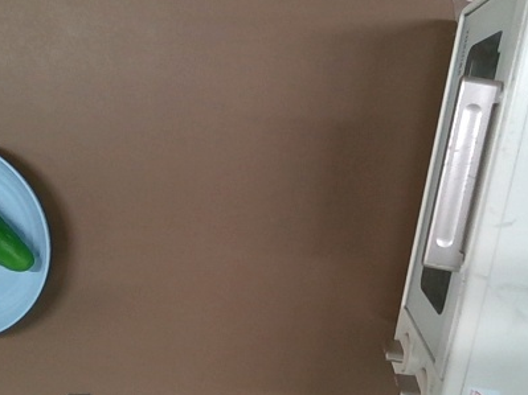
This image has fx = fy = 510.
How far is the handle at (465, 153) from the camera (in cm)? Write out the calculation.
Actual size ~ 13.3 cm
Edge pixels: (440, 268), (482, 79)
Size in pixels = sqrt((482 - 440)**2 + (268 - 79)**2) = 194 px
Distance from the camera = focal length * actual size / size in pixels = 510 * 13.3 / 194 = 35.0 cm
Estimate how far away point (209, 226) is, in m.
0.560
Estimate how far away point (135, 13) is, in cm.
52.1
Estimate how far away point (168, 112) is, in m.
0.538
